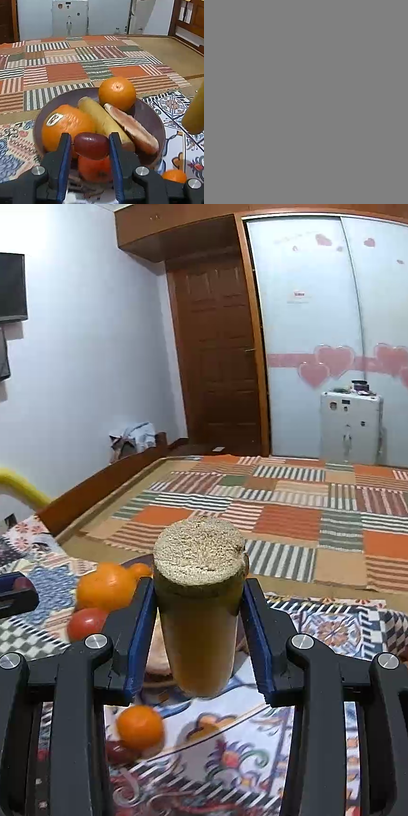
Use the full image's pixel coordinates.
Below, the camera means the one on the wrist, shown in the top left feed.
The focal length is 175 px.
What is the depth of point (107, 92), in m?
0.278
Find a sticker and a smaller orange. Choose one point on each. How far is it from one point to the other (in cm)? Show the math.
Sticker: at (55, 119), depth ≈ 19.8 cm
Smaller orange: at (117, 94), depth ≈ 27.3 cm
Offset in the image plane ≈ 8.8 cm
Depth offset = 27.3 − 19.8 = 7.5 cm
Straight-line distance = √(offset in the image plane² + depth offset²) = √(8.8² + 7.5²) = 11.6 cm
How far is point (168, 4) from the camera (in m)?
1.559
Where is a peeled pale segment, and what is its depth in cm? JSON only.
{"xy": [133, 129], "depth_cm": 22.0}
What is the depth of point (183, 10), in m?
1.374
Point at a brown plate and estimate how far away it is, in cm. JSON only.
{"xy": [150, 109], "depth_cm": 28.6}
